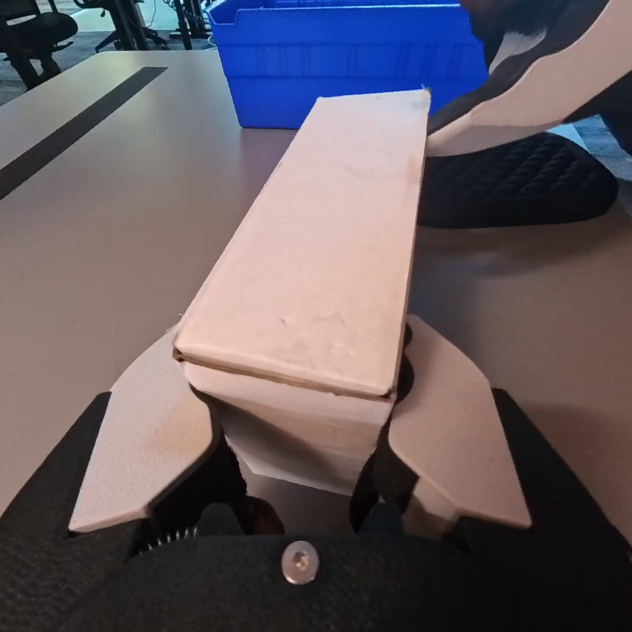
How far away from the viewer does the spot at <255, 452> sit in inches? A rough figure will do.
Answer:
4 inches.
So which is further, the spot at <87, 218> or the spot at <244, 47>?
Answer:
The spot at <244, 47>.
How far does the camera sit from the spot at <431, 238> in inches? A rough figure will do.
Answer:
10 inches.
Does the spot at <505, 15> lie farther from the camera than the spot at <98, 442>?
Answer:
Yes.
Camera distance of the spot at <211, 22> in inches? A rough figure will do.
Answer:
13 inches.
Taking depth into account, what's the distance between the spot at <98, 442> and the spot at <244, 47> in inches? A rough figure will do.
Answer:
16 inches.
Between the spot at <505, 15> and the spot at <431, 238>, how far is it in inches? A rough figure will do.
Answer:
5 inches.
